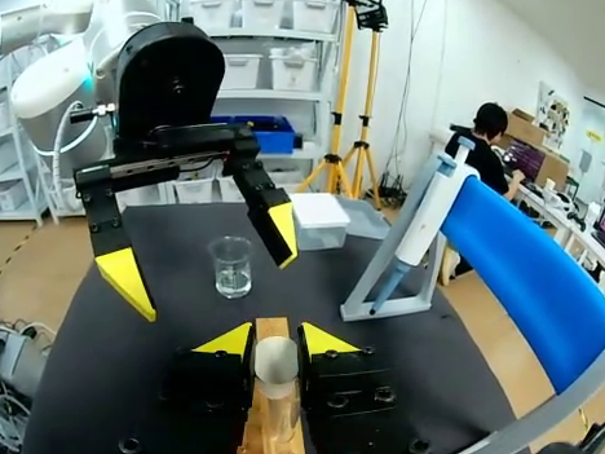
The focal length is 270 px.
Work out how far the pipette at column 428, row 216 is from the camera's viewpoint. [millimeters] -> The camera is 255 mm from the pipette at column 428, row 216.
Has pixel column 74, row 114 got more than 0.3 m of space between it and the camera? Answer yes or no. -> No.
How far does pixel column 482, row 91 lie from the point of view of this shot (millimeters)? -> That's 2300 mm.
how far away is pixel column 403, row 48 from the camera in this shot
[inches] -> Roughly 77.3 in.
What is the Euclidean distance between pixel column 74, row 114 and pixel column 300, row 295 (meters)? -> Approximately 0.407 m.
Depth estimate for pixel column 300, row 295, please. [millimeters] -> About 450 mm.
